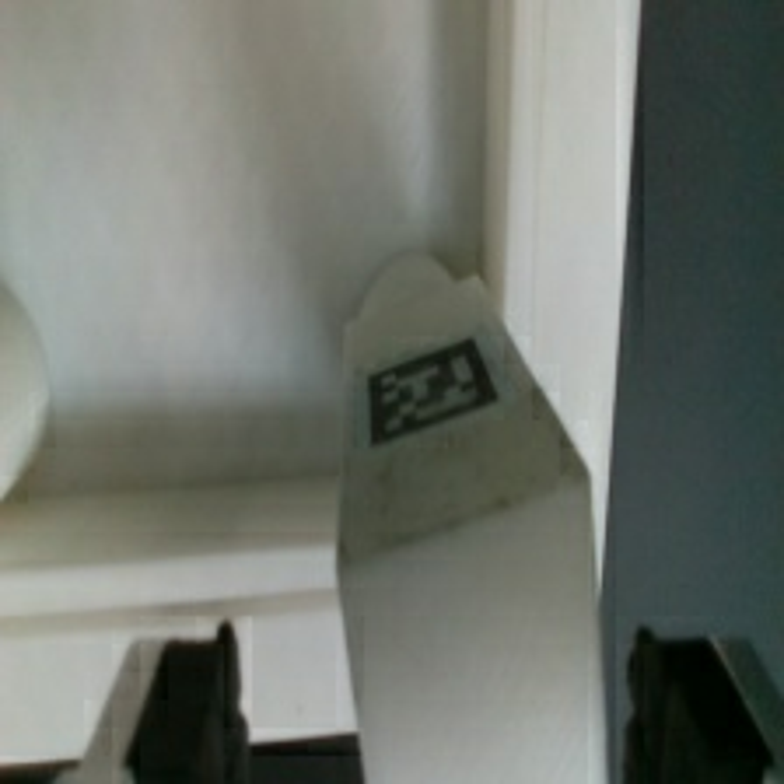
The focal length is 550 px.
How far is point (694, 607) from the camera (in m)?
0.178
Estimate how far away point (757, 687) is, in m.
0.073
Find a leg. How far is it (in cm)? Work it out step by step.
Pixel: (474, 526)
Opposite edges: (342, 529), (590, 514)
Span in pixels = √((590 − 342)² + (529 − 514)²) = 248 px
True span ≈ 3.1 cm
Depth = focal length × true span / span in pixels = 550 × 3.1 / 248 = 6.9 cm
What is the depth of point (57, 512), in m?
0.143
